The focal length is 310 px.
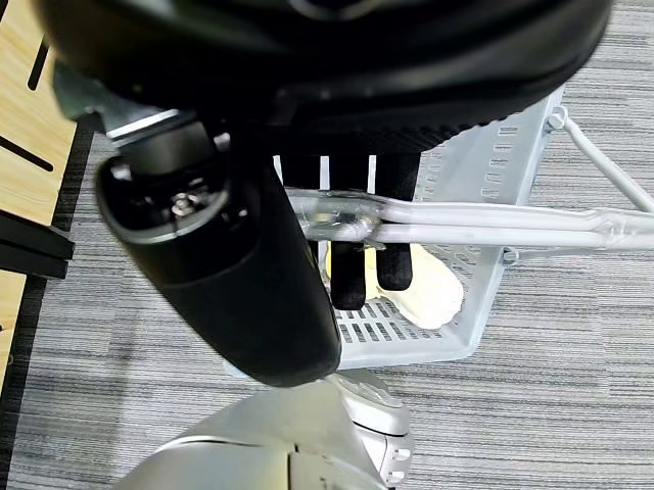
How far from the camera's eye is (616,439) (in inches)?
21.43

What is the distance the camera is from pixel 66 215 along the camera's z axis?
67.8 cm

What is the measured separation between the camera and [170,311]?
62.8 cm

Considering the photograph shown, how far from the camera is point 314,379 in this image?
9.3 centimetres

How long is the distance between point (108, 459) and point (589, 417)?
88.7 cm

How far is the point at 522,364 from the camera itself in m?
0.580

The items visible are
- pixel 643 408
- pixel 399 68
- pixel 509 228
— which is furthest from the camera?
pixel 643 408

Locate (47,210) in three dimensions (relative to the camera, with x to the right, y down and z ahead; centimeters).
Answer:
(-53.8, -8.2, 59.0)

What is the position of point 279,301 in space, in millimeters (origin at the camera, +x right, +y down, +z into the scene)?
(-10, 10, 66)

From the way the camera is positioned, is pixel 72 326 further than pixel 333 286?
Yes

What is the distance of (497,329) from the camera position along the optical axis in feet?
1.958

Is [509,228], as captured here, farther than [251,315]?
Yes

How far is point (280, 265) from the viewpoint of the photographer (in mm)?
63

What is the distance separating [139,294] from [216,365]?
0.724ft

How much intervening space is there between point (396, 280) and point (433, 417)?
535 mm

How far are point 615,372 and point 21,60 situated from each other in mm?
1206

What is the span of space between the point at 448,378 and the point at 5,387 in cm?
87.1

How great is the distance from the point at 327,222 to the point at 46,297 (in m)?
0.800

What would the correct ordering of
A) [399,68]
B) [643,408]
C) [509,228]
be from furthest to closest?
[643,408] → [509,228] → [399,68]

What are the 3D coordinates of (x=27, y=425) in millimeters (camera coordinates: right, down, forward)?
(-583, 335, 585)

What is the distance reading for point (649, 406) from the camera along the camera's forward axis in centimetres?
55.3

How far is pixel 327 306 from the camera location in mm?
83

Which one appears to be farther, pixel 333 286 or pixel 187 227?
pixel 333 286
